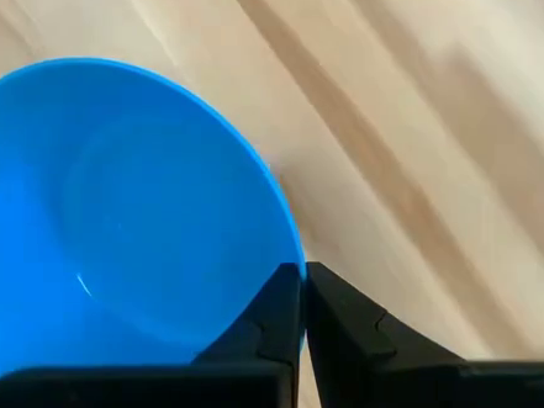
<question>Need depth of point (93, 287) from the camera.</question>
<answer>15.4 centimeters</answer>
<question>Need depth of point (296, 104) from the camera.</question>
<answer>19.9 centimeters</answer>
<question>Need depth of point (328, 67) from the camera.</question>
<answer>19.8 centimeters</answer>
<question>Need depth of point (132, 58) from the camera.</question>
<answer>20.7 centimeters</answer>
<question>Need depth of point (227, 79) from the camera.</question>
<answer>20.3 centimeters</answer>
<question>Need depth of point (453, 77) from the camera.</question>
<answer>19.3 centimeters</answer>
<question>Give the depth of point (19, 173) relative to the camera.</question>
<answer>13.3 centimeters</answer>
